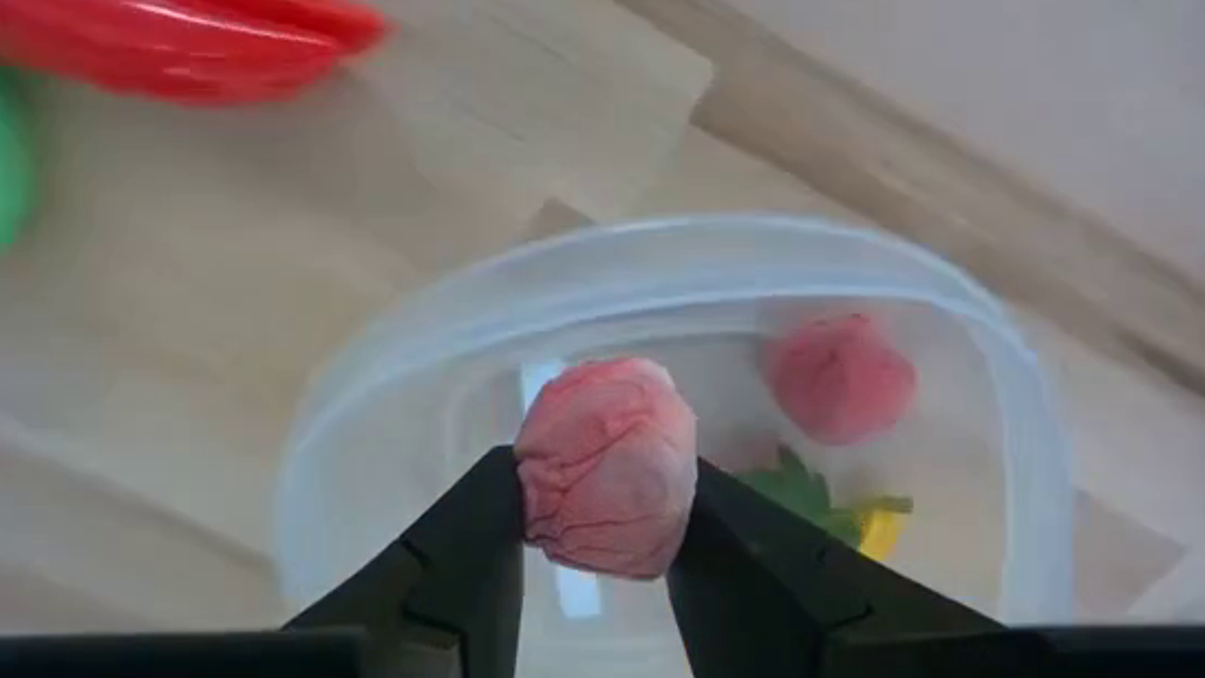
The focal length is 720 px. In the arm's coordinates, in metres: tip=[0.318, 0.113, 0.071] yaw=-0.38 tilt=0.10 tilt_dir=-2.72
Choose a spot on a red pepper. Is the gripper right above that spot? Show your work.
Red pepper: pixel (182, 29)
Spot straight below the gripper: (606, 481)
Offset right in the picture ≈ -0.084 m
Offset up in the picture ≈ 0.063 m
Picture right, in the arm's axes = (cos(yaw), sin(yaw)) = (cos(-0.38), sin(-0.38)) = (0.929, -0.371)
Picture up, in the arm's axes = (-sin(yaw), cos(yaw)) = (0.371, 0.929)
Move = offset right × picture right + offset up × picture up = -0.084 × (0.929, -0.371) + 0.063 × (0.371, 0.929) = (-0.055, 0.090) m
Goal = tip + move = (0.318, 0.113) + (-0.055, 0.090) = (0.263, 0.203) m
Length of the move = √((-0.055)² + 0.090²) = 0.105 m
Lined up (within 0.02 m)? 0.105 ≥ 0.02, so no
